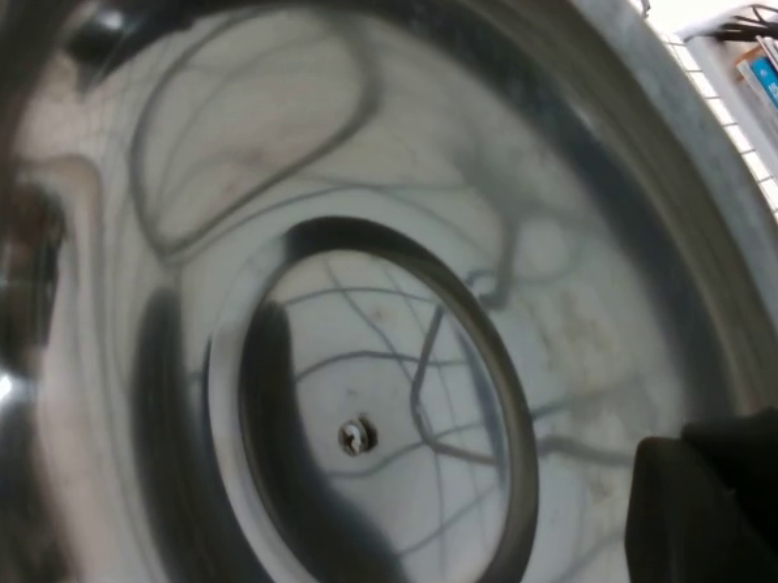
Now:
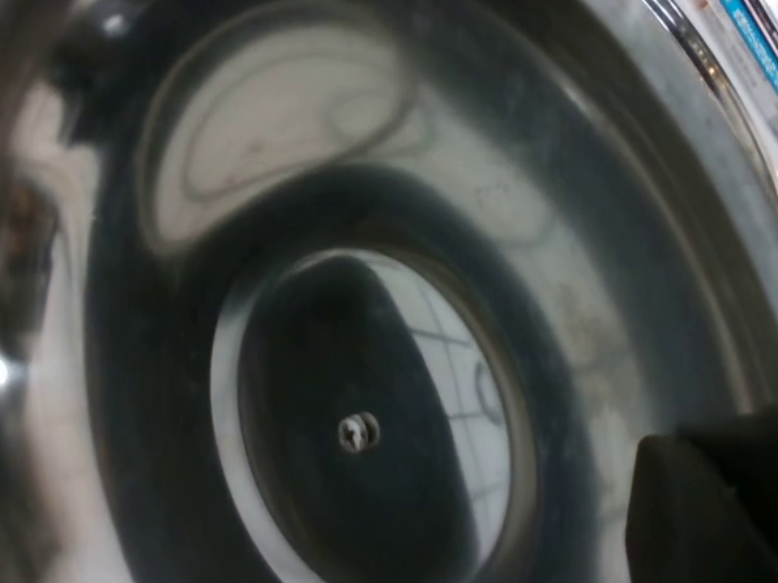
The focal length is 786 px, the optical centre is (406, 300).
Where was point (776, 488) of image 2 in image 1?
on the gripper
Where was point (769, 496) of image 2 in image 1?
on the gripper
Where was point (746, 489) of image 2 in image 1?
on the gripper
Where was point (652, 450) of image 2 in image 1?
on the gripper
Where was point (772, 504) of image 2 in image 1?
on the gripper
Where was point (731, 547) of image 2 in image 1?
on the gripper
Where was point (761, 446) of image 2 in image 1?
on the gripper
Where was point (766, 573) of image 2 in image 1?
on the gripper
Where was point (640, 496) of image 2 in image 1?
on the gripper
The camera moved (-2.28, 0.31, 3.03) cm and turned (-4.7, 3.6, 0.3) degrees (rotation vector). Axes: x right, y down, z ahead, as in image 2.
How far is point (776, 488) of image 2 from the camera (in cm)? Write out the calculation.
In image 1: it moves with the camera, so can't triangulate
Estimated depth ≈ 9.8 cm
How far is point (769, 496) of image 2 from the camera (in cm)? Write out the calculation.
In image 1: it moves with the camera, so can't triangulate
Estimated depth ≈ 9.9 cm
